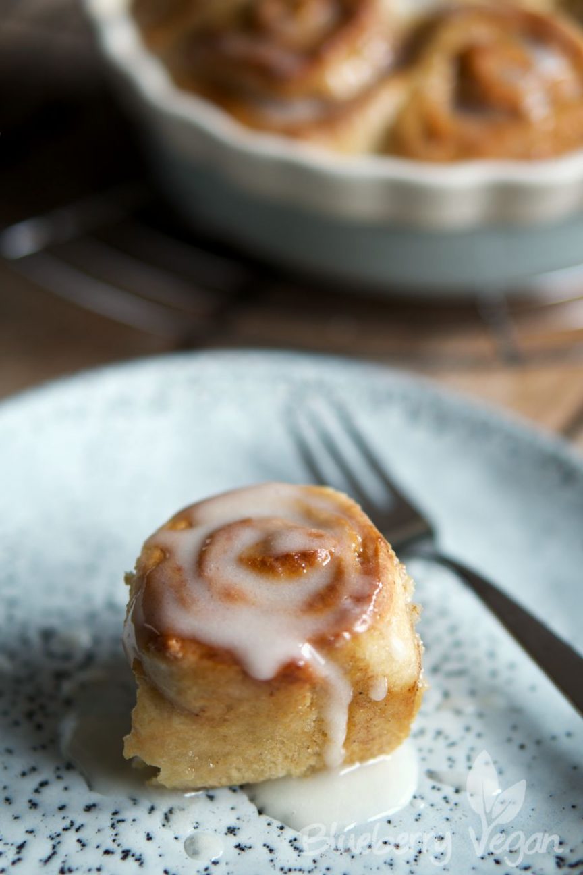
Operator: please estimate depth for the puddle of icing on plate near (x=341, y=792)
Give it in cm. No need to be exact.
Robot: It's roughly 34 cm from the lens.
